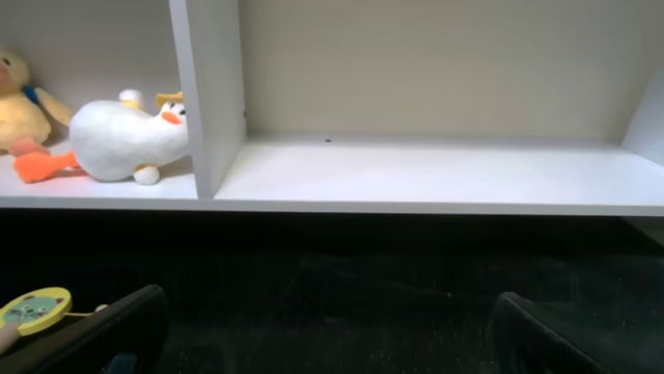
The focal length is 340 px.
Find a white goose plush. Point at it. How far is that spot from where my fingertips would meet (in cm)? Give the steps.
Where the fingertips would meet: pixel (331, 294), depth ≈ 9.9 cm
White goose plush: pixel (126, 141), depth ≈ 32.1 cm
Ahead = object depth - fingertip depth = 32.1 - 9.9 = 22.2 cm
Right of the fingertips ≈ -19.4 cm
Down from the fingertips ≈ -7.7 cm
Distance = √(ahead² + right² + down²) = √(22.2² + (-19.4)² + (-7.7)²) = 30.5 cm
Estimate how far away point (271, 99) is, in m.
0.463
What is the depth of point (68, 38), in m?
0.414
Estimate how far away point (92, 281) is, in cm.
35.1
